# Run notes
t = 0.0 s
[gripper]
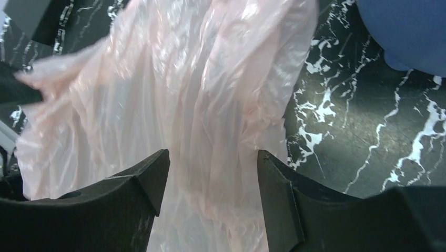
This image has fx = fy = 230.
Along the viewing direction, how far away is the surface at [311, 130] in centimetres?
26.4 cm
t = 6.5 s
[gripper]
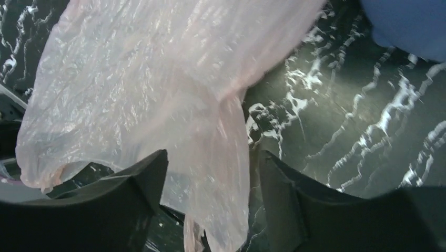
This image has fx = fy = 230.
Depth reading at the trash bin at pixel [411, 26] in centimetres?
19.7 cm
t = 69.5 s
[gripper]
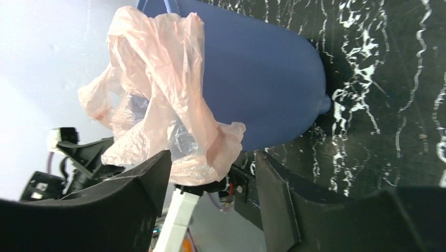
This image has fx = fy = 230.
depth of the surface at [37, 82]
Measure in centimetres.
64.6 cm
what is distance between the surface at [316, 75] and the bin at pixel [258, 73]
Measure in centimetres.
11.5 cm
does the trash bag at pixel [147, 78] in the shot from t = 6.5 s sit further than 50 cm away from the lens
no
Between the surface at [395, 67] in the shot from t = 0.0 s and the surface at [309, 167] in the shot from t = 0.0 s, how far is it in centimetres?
13.8 cm
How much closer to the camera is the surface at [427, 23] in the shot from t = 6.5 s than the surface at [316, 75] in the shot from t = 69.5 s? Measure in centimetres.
15.1 cm
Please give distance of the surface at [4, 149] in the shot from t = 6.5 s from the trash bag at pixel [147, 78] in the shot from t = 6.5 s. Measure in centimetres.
25.7 cm
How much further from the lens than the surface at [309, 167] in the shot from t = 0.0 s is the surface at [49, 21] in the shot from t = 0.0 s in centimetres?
12.6 cm
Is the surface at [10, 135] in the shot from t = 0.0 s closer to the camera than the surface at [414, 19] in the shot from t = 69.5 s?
no
